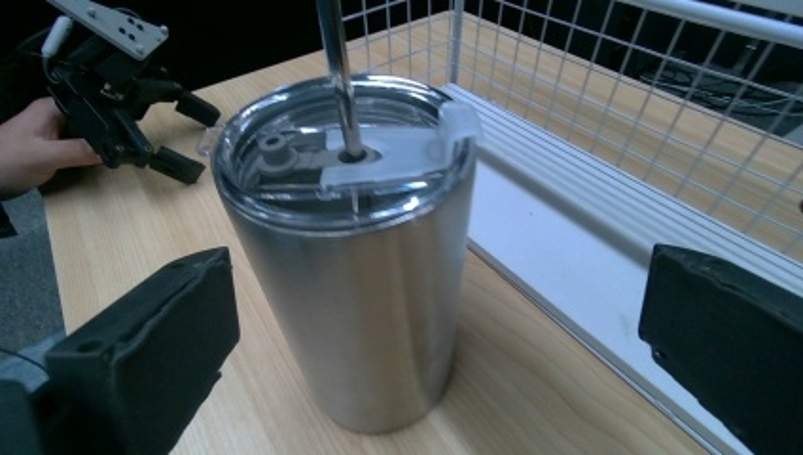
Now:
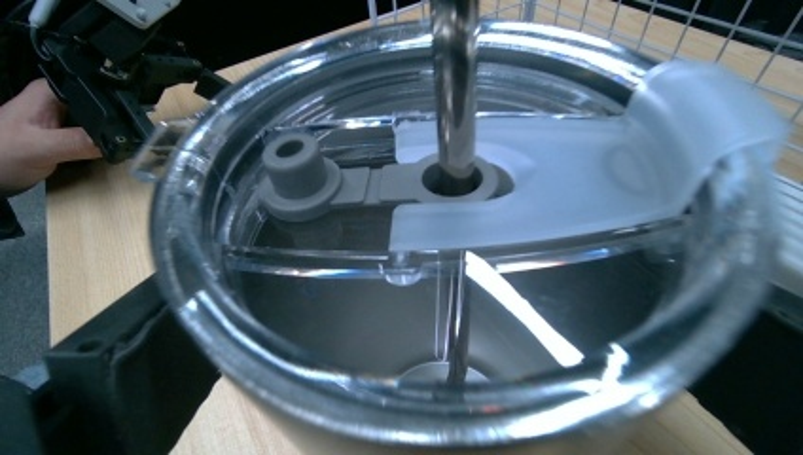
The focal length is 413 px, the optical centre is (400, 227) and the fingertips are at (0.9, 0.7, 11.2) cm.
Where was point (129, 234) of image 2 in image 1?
[123, 226]
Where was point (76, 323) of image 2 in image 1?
[83, 297]
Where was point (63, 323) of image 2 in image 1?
[72, 297]
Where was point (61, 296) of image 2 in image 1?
[67, 277]
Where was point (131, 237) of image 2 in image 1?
[125, 230]
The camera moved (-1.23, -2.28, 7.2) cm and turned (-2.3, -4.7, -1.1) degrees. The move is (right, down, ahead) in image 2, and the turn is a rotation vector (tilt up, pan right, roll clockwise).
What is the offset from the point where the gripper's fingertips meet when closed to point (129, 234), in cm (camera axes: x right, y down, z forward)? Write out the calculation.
Same point in image 1: (123, 226)
Lens distortion: small
With the camera's turn undone = (123, 226) rotated by (2.3, 4.7, 1.1) degrees = (170, 205)
Disparity in x = 170 − 129 = 41 px
Pixels from centre = 170 − 400 = -230 px
Depth = (focal length × move right − pixels from centre × move ahead) / disparity = (413 × (-1.23) − (-230) × 7.2) / 41 = (-507.99 − (-1656)) / 41 = 1148.01 / 41 = 28.0 cm
Right of the camera ≈ -18.6 cm
Down from the camera ≈ 0.5 cm
Offset = (right, down, depth) − fingertips = (-18.6, 0.5, 28.0) − (0.9, 0.7, 11.2) = (-19.5, -0.2, 16.8) cm
Between the fingers? no
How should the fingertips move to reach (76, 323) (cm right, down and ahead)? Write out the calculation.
Same point in image 1: (83, 297)
Lens distortion: small
With the camera's turn undone = (83, 297) rotated by (2.3, 4.7, 1.1) degrees = (134, 271)
Disparity in x = 134 − 76 = 58 px
Pixels from centre = 134 − 400 = -266 px
Depth = (focal length × move right − pixels from centre × move ahead) / disparity = (413 × (-1.23) − (-266) × 7.2) / 58 = (-507.99 − (-1915.2)) / 58 = 1407.21 / 58 = 24.3 cm
Right of the camera ≈ -19.3 cm
Down from the camera ≈ 5.7 cm
Offset = (right, down, depth) − fingertips = (-19.3, 5.7, 24.3) − (0.9, 0.7, 11.2) = (-20.2, 5.0, 13.1) cm
Between the fingers? no
